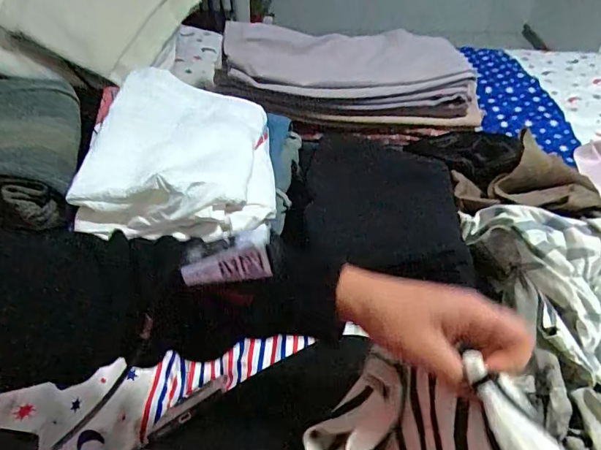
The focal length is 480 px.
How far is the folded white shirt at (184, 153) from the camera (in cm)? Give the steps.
Endpoints: (66, 194), (275, 194)
Actual size ≈ 27.7 cm
Size in the image = 275 − 66 = 209 px
Distance = focal length × actual size / size in the image = 480 × 27.7 / 209 = 63.6 cm
